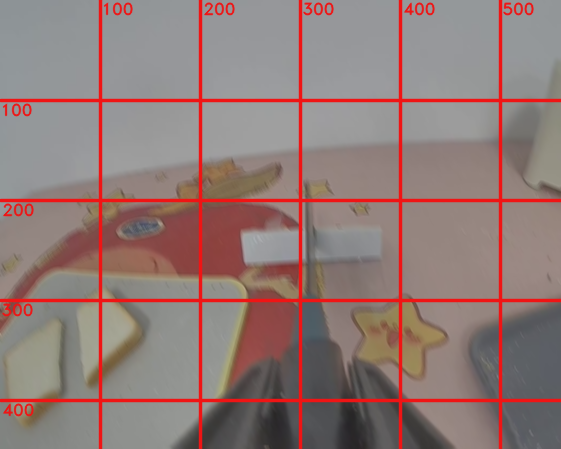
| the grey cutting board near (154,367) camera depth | 17 cm |
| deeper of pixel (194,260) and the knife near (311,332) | pixel (194,260) |
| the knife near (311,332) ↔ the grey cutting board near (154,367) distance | 15 cm |
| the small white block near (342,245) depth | 22 cm |
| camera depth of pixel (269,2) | 31 cm |
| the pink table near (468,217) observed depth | 24 cm |
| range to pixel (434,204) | 27 cm |
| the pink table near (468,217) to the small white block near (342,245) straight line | 14 cm |
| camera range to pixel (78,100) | 41 cm |
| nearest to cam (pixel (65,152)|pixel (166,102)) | pixel (166,102) |
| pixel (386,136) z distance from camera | 41 cm |
